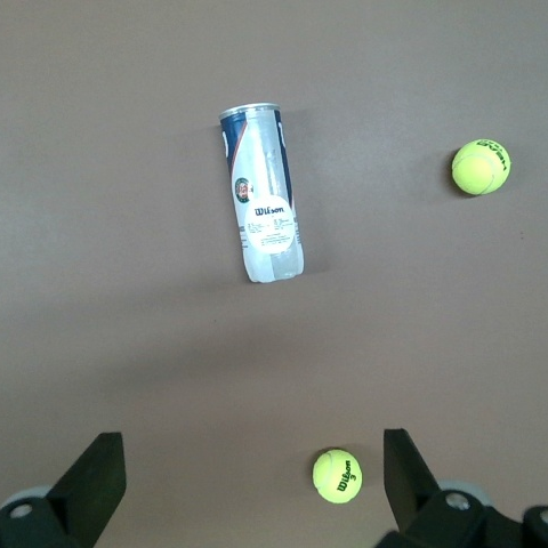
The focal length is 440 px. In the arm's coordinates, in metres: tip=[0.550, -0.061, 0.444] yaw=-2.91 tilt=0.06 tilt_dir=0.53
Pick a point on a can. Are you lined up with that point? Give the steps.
Can: pixel (262, 188)
Where the gripper would land: (291, 275)
Offset right in the image ~ -0.031 m
Offset up in the image ~ 0.113 m
Image right, in the arm's axes = (cos(yaw), sin(yaw)) = (cos(-2.91), sin(-2.91)) = (-0.973, -0.230)
Image up, in the arm's axes = (-sin(yaw), cos(yaw)) = (0.230, -0.973)
Move = offset right * image right + offset up * image up = -0.031 * (-0.973, -0.230) + 0.113 * (0.230, -0.973) = (0.056, -0.103) m
New position = tip + move = (0.550, -0.061) + (0.056, -0.103) = (0.606, -0.164) m
Distance to move = sqrt(0.056**2 + (-0.103)**2) = 0.117 m
Lined up (within 0.02 m)? 0.117 >= 0.02, so no
